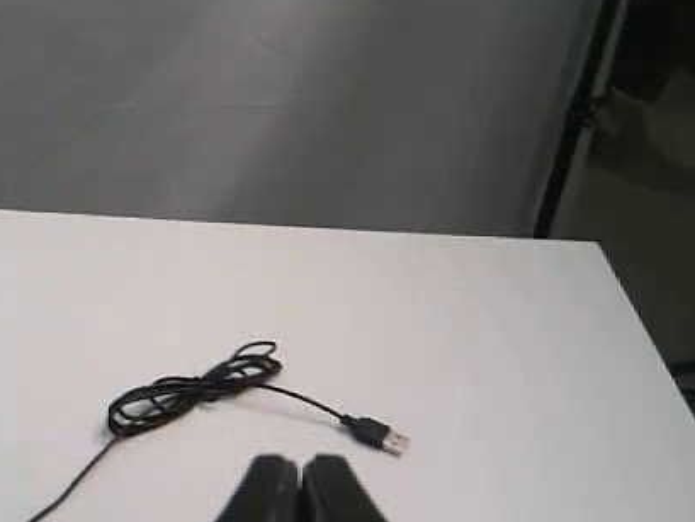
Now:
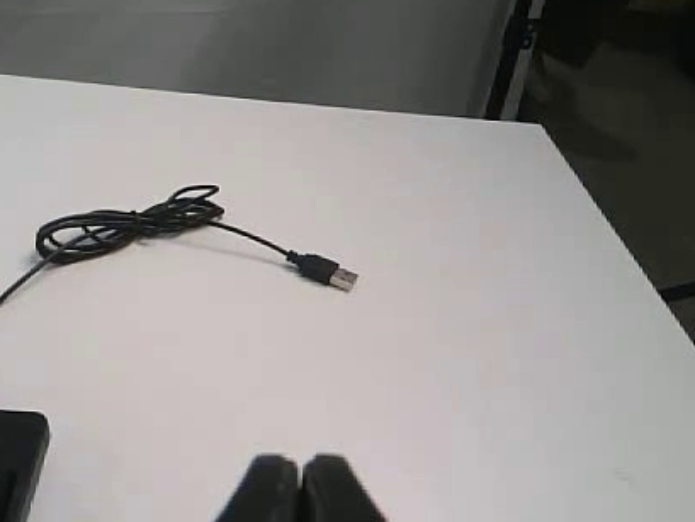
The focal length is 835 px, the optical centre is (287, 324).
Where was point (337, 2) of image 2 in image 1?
[395, 90]
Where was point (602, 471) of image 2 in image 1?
out of view
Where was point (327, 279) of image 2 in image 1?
[379, 443]
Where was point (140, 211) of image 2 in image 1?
[203, 375]
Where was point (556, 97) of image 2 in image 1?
[624, 131]
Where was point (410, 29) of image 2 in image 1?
[468, 111]
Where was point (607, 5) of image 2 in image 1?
[679, 36]
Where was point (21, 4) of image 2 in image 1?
[93, 106]
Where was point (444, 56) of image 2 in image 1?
[503, 135]
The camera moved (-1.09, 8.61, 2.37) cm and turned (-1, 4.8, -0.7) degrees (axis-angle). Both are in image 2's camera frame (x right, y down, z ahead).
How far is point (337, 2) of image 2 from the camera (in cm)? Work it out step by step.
Match in image 1: (395, 90)
Lens distortion: small
Corrected for the turn = (395, 90) rotated by (1, -4.8, 0.7) degrees = (328, 77)
Shift in y = 77 − 2 = 75 px
Pixels from centre = 77 − 324 = -247 px
Depth = (focal length × move down − pixels from centre × move ahead) / shift = (835 × 8.61 − (-247) × 2.37) / 75 = (7189.35 − (-585.39)) / 75 = 7774.74 / 75 = 103.7 cm
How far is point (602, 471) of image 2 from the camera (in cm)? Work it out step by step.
Match in image 1: out of view, so can't triangulate
Estimated depth ≈ 37.5 cm
